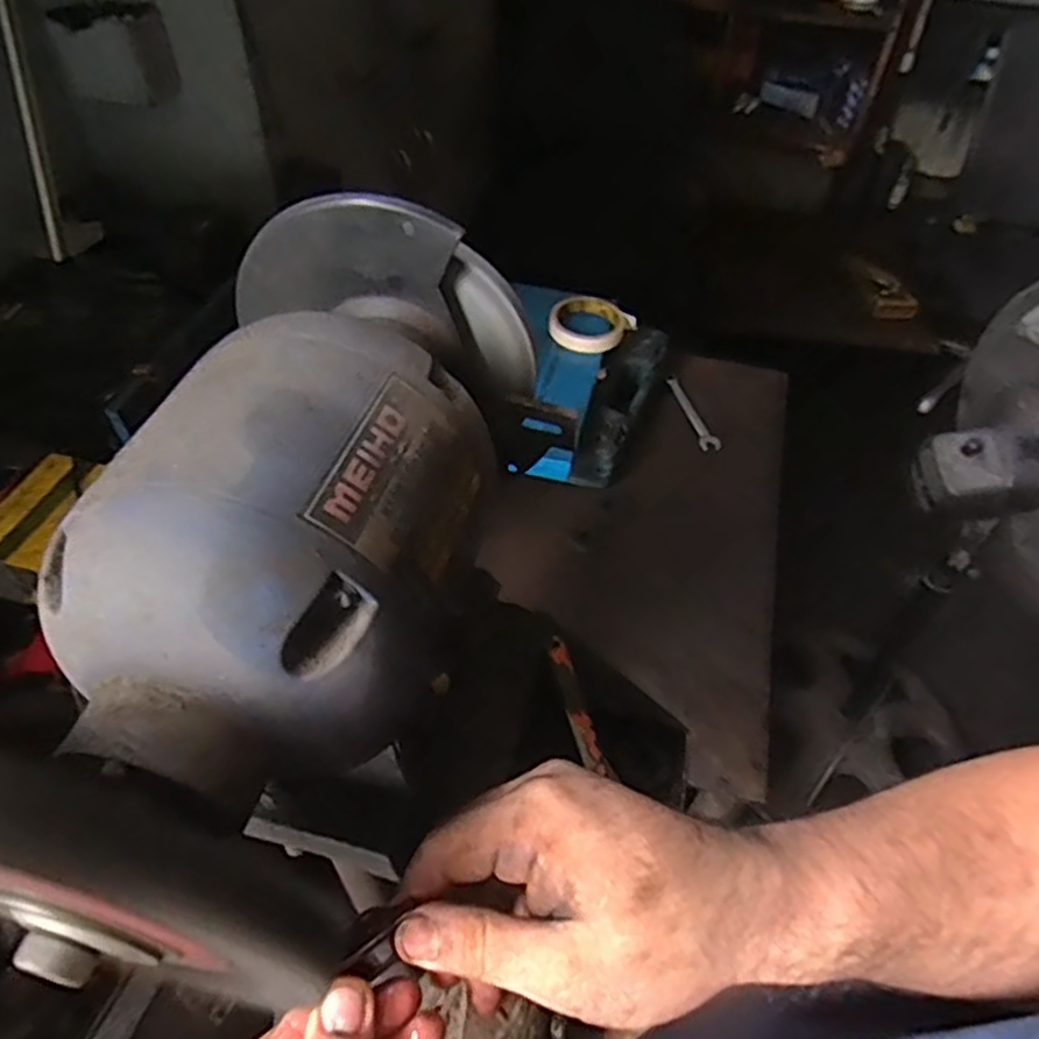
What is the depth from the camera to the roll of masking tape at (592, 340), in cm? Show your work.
Edge pixels: (550, 312), (635, 329)
Physical size parallel to the image plane ≈ 10.7 cm
Size in the image = √((635 − 550)² + (329 − 312)²) = 87 px
Focal length ≈ 750 px
Distance = focal length × physical size ÷ size in the image = 750 × 10.7 ÷ 87 = 92.2 cm
